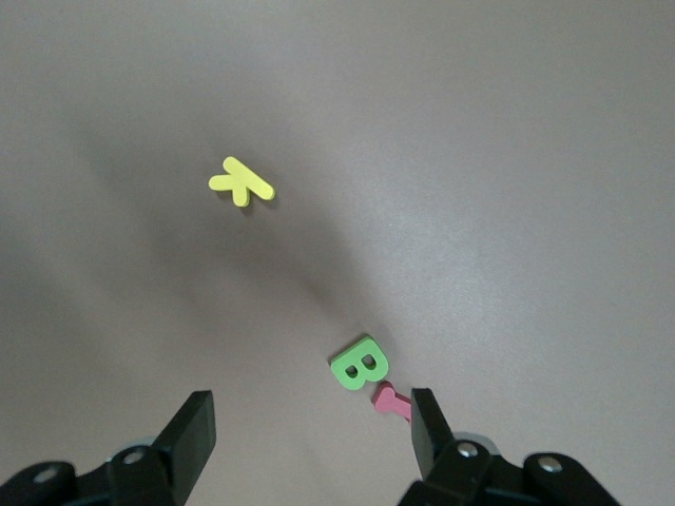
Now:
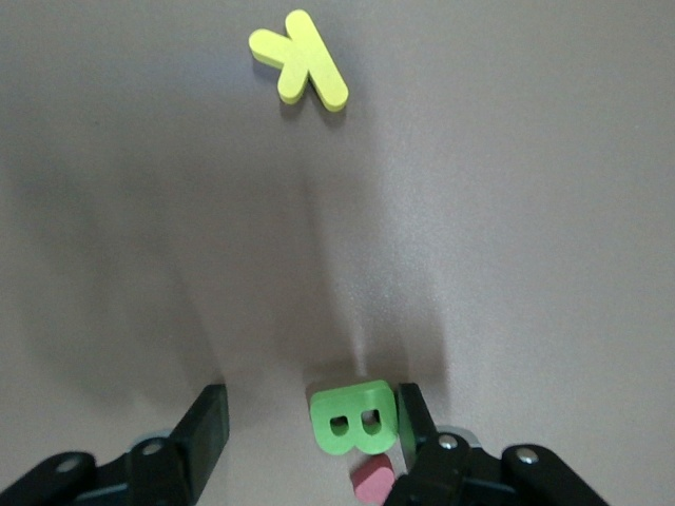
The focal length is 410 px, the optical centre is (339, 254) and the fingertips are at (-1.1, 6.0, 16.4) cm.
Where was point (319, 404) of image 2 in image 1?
[335, 363]
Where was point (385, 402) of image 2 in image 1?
[372, 347]
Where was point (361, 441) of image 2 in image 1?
[368, 375]
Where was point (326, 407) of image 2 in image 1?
[340, 364]
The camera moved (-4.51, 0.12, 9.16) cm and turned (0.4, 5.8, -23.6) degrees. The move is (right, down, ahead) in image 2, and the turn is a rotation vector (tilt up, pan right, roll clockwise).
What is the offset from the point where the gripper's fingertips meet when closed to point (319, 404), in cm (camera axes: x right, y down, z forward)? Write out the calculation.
Same point in image 1: (335, 363)
Lens distortion: small
Without the rotation = (335, 363) rotated by (-0.4, -5.8, 23.6) degrees = (250, 348)
Shift in x = 250 - 319 = -69 px
Pixels from centre = 250 - 339 = -89 px
Depth = (focal length · move right - pixels from centre · move ahead) / shift = (410 · (-4.51) - (-89) · 9.16) / (-69) = (-1849.1 - (-815.24)) / (-69) = -1033.86 / (-69) = 15.0 cm
Right of the camera = (x - centre x) · depth / focal length = (319 - 339) · 15.0 / 410 = -0.7 cm
Down from the camera = (y - centre y) · depth / focal length = (404 - 254) · 15.0 / 410 = 5.5 cm
From the fingertips = (right, down, depth) - fingertips = (-0.7, 5.5, 15.0) - (-1.1, 6.0, 16.4) = (0.4, -0.5, -1.4) cm
Would closing now pinch that exact spot? yes
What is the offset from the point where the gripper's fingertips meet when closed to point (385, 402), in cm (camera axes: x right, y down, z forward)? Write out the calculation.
Same point in image 1: (372, 347)
Lens distortion: small
Without the rotation = (372, 347) rotated by (-0.4, -5.8, 23.6) degrees = (291, 347)
Shift in x = 291 - 385 = -94 px
Pixels from centre = 291 - 339 = -48 px
Depth = (focal length · move right - pixels from centre · move ahead) / shift = (410 · (-4.51) - (-48) · 9.16) / (-94) = (-1849.1 - (-439.68)) / (-94) = -1409.42 / (-94) = 15.0 cm
Right of the camera = (x - centre x) · depth / focal length = (385 - 339) · 15.0 / 410 = 1.7 cm
Down from the camera = (y - centre y) · depth / focal length = (402 - 254) · 15.0 / 410 = 5.4 cm
From the fingertips = (right, down, depth) - fingertips = (1.7, 5.4, 15.0) - (-1.1, 6.0, 16.4) = (2.8, -0.6, -1.4) cm
Would closing now pinch that exact spot? maybe
